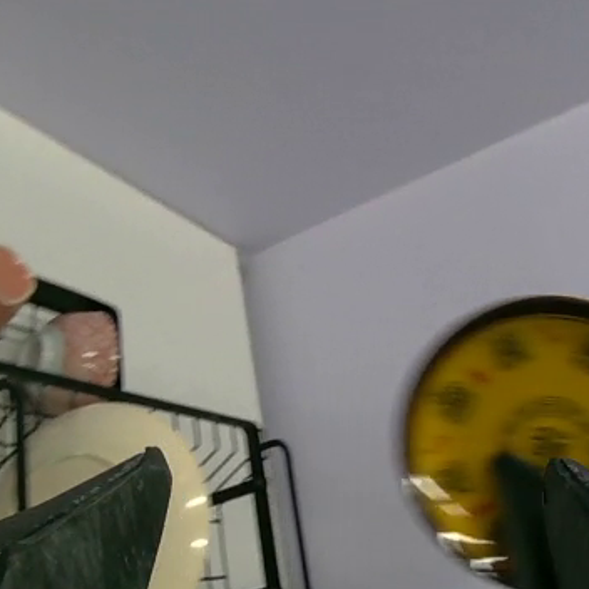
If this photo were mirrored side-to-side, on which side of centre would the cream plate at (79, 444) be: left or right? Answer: Right.
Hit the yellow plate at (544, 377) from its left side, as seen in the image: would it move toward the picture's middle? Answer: No.
